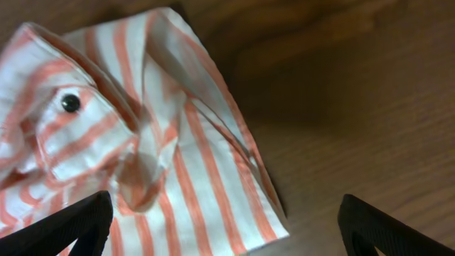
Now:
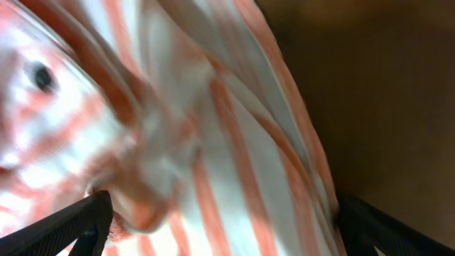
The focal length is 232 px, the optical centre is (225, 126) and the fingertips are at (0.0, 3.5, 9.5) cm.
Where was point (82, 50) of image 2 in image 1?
[101, 84]
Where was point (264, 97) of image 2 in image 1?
[219, 113]
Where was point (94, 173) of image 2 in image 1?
[106, 167]
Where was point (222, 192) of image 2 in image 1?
[192, 173]
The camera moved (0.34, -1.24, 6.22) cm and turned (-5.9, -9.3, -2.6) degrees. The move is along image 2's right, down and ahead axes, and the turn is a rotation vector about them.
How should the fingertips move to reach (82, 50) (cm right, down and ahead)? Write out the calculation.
Same point in image 1: (101, 84)
Lens distortion: small
With the camera's turn undone = (101, 84) rotated by (5.9, 9.3, 2.6) degrees = (146, 58)
Parallax in x = 146 - 82 = 64 px
Pixels from centre = 146 - 225 = -79 px
Depth = (focal length × move right - pixels from centre × move ahead) / parallax = (232 × 0.34 - (-79) × 6.22) / 64 = (78.88 - (-491.38)) / 64 = 570.26 / 64 = 8.9 cm
Right of the camera = (x - centre x) × depth / focal length = (82 - 225) × 8.9 / 232 = -5.5 cm
Down from the camera = (y - centre y) × depth / focal length = (50 - 126) × 8.9 / 232 = -2.9 cm
From the fingertips = (right, down, depth) - fingertips = (-5.5, -2.9, 8.9) - (0.0, 3.5, 9.5) = (-5.5, -6.4, -0.6) cm
If I closed now, would that point be between the fingertips? no
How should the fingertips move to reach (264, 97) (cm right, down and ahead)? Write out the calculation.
Same point in image 1: (219, 113)
Lens distortion: small, but the shift is too small to rely on once the turn is undone
Estimated depth ≈ 9.4 cm
Right of the camera = (x - centre x) × depth / focal length = (264 - 225) × 9.4 / 232 = 1.6 cm
Down from the camera = (y - centre y) × depth / focal length = (97 - 126) × 9.4 / 232 = -1.2 cm
From the fingertips = (right, down, depth) - fingertips = (1.6, -1.2, 9.4) - (0.0, 3.5, 9.5) = (1.6, -4.7, -0.1) cm
If I closed now, would that point be between the fingertips? no
